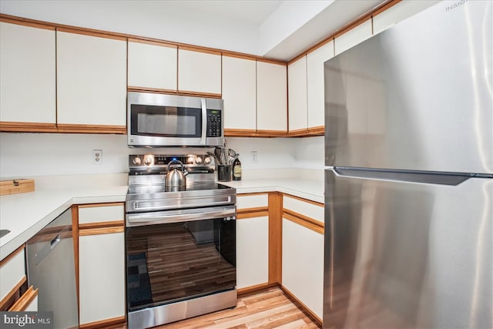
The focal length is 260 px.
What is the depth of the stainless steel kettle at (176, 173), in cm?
210.0
